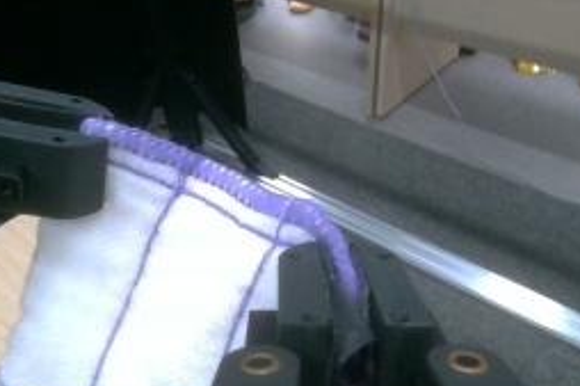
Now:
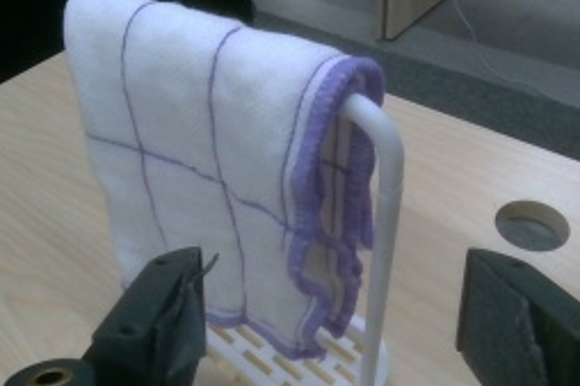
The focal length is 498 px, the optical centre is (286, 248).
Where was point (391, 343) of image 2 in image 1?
out of view
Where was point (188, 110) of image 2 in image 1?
out of view
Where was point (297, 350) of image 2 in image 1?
out of view
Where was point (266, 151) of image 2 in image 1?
out of view
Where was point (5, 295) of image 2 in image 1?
out of view
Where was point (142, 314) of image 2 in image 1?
on the gripper
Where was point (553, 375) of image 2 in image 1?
on the gripper
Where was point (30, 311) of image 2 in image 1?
out of view
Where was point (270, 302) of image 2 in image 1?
out of view
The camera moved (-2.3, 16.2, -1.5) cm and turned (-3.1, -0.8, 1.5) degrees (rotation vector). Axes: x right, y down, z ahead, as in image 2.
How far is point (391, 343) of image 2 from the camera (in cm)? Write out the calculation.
In image 1: out of view, so can't triangulate
Estimated depth ~ 30.3 cm
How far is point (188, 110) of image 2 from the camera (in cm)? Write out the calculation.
In image 1: out of view, so can't triangulate
Estimated depth ~ 16.8 cm
